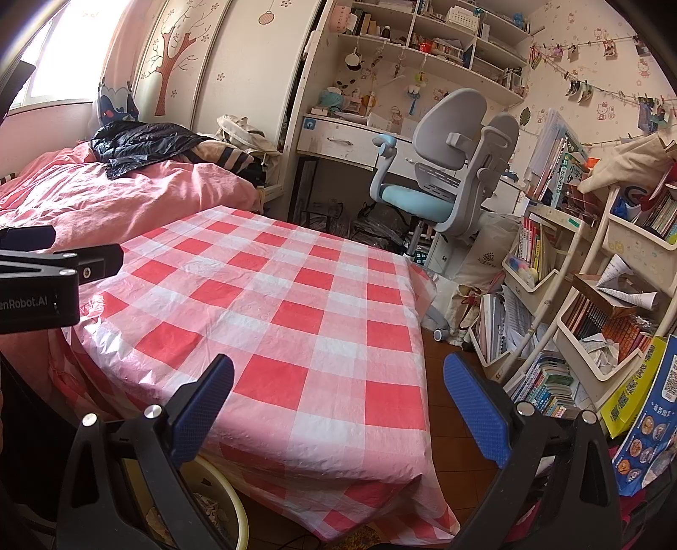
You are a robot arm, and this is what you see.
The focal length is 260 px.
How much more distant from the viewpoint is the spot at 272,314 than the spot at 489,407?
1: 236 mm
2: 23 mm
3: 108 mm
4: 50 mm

1

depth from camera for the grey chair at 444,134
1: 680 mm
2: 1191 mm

1

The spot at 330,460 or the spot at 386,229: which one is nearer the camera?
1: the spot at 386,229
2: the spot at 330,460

2

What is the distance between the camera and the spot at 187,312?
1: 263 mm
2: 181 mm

1

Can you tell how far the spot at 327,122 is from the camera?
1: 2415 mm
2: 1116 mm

2

